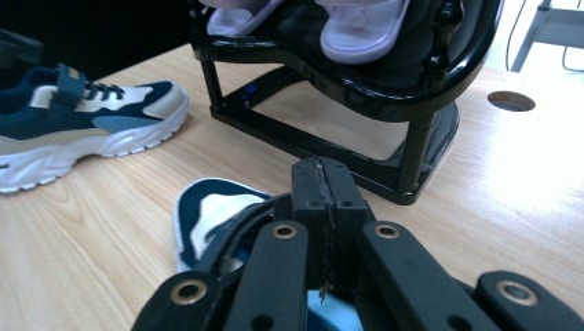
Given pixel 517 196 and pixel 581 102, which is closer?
pixel 517 196

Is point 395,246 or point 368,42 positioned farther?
point 368,42

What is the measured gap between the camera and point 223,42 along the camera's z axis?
0.278 m

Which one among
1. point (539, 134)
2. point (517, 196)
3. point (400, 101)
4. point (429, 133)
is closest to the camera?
point (400, 101)

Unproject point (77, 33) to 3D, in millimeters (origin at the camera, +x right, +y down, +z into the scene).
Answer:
(-602, -370, 839)

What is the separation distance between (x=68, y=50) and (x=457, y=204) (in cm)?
102.9

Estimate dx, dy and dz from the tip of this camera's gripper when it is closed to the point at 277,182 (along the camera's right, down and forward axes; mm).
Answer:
(-22, 11, 177)

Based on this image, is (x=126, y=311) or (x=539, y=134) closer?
(x=126, y=311)

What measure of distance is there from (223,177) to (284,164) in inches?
2.45

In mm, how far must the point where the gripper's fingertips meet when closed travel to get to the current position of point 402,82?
126

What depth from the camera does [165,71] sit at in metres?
0.507

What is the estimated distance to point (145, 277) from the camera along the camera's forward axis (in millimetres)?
225

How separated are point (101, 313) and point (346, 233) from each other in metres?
0.215

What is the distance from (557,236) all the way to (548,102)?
20.9cm

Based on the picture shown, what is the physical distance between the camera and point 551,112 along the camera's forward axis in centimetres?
33.9

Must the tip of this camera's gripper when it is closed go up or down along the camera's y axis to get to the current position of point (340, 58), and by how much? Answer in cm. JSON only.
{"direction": "up", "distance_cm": 8.1}

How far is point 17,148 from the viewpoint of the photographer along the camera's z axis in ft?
0.948

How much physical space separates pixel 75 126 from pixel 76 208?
0.277ft

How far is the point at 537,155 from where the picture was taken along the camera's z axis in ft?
0.952

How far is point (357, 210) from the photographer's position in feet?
0.246

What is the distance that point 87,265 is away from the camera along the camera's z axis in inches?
9.35

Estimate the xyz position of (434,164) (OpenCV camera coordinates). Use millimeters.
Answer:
(132, 0, 275)

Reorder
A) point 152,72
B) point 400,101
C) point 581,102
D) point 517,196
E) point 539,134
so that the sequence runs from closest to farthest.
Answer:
1. point 400,101
2. point 517,196
3. point 539,134
4. point 581,102
5. point 152,72

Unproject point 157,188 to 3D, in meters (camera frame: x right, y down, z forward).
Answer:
(-0.132, 0.023, 0.297)

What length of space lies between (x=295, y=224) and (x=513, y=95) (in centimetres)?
41.8

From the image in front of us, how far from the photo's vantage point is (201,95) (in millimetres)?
431

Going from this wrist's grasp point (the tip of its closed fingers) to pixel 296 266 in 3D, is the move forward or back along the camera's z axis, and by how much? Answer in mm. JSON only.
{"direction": "back", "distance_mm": 53}
